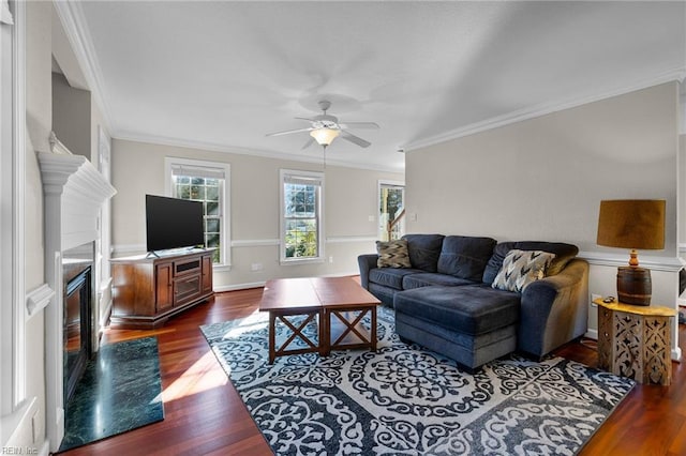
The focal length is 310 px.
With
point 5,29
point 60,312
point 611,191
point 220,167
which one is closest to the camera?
point 5,29

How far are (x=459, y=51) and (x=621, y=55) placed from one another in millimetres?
1228

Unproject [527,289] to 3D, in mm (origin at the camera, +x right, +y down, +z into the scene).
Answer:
(1504, 501, 2484)

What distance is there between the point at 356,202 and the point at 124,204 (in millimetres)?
3890

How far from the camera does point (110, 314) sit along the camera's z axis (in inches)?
137

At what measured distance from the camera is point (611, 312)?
92.0 inches

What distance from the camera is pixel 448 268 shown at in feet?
12.6

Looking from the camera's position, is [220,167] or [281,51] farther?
[220,167]

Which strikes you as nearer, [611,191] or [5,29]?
[5,29]

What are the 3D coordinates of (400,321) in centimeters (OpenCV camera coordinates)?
(53, 86, 281)

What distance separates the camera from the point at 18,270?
1.12m

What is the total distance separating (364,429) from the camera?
167cm

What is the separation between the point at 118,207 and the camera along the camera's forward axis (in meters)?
4.07

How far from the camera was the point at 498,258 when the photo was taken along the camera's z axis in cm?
337

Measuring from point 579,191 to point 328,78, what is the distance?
106 inches

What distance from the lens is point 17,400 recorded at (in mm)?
1122

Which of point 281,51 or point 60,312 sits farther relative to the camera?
point 281,51

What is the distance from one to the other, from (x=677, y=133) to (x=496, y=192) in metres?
1.57

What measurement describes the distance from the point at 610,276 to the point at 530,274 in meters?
0.88

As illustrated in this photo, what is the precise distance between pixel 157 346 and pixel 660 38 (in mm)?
4609

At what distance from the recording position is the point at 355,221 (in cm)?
632

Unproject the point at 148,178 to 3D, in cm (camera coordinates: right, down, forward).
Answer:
(-273, -70, 429)

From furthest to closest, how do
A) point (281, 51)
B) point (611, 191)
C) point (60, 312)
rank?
point (611, 191)
point (281, 51)
point (60, 312)
